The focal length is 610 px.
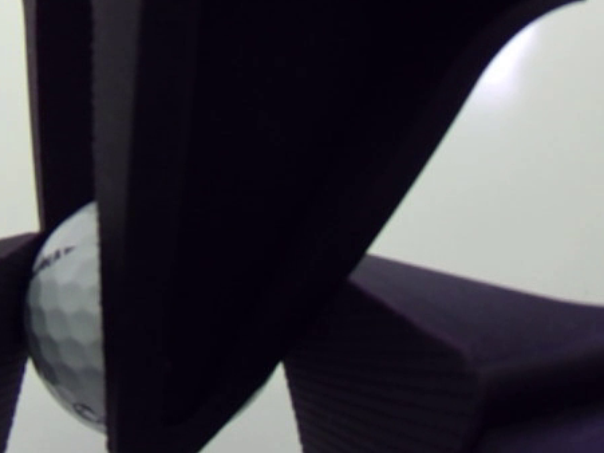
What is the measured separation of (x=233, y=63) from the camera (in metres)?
0.061

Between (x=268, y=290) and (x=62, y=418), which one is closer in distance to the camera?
(x=268, y=290)

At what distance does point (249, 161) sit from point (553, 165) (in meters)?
0.281

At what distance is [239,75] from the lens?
0.204 ft

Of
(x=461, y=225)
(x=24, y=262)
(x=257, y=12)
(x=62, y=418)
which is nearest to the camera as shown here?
(x=257, y=12)

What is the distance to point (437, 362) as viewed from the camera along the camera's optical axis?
0.236 feet

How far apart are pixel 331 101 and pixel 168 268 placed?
2.7 centimetres

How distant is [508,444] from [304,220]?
36 mm

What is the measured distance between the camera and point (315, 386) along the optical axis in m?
0.113

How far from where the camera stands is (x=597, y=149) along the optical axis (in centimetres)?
32.0

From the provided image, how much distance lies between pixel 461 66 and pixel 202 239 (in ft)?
0.114

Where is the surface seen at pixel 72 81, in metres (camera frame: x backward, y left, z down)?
(-0.122, 0.049, -0.031)

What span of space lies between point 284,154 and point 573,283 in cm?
23.5

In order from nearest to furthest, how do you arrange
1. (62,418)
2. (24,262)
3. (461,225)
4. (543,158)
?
1. (24,262)
2. (62,418)
3. (461,225)
4. (543,158)

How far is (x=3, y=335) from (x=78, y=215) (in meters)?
0.027

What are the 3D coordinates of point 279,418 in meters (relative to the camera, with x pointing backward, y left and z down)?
(-0.211, 0.005, 0.069)

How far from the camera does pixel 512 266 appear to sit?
10.41 inches

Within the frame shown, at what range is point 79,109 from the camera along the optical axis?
0.123m

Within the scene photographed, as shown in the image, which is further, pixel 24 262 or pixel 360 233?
pixel 24 262

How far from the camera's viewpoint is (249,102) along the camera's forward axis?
0.210 feet

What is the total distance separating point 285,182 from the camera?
7.0 cm

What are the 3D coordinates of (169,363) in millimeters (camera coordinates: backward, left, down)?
(-69, 15, 16)

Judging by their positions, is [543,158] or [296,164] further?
[543,158]
